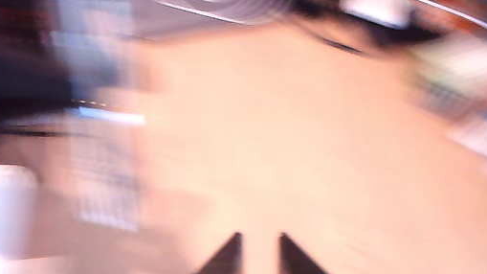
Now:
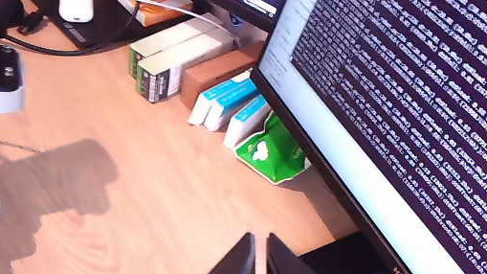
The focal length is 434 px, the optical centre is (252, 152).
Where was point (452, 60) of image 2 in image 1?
out of view
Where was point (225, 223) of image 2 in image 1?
[483, 263]
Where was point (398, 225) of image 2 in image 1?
out of view
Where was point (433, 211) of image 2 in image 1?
out of view
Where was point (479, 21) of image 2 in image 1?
out of view
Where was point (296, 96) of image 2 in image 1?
out of view
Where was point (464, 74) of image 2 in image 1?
out of view
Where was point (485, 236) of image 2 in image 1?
out of view
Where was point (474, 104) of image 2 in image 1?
out of view
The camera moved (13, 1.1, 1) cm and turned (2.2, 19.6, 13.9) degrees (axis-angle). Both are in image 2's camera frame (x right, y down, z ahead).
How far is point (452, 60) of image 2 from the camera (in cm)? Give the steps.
Match in image 1: out of view, so can't triangulate
Depth by eye ≈ 30.6 cm
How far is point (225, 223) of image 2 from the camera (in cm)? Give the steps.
Match in image 1: (483, 263)
Lens distortion: small
Without the rotation = (483, 263) rotated by (-2.2, -19.6, -13.9) degrees = (337, 231)
Parallax in x = 337 - 225 = 112 px
Pixels from centre = 337 - 252 = 85 px
Depth = (focal length × move right - pixels from centre × move ahead) / parallax = (434 × 13 - 85 × 1) / 112 = (5642 - 85) / 112 = 5557 / 112 = 49.6 cm
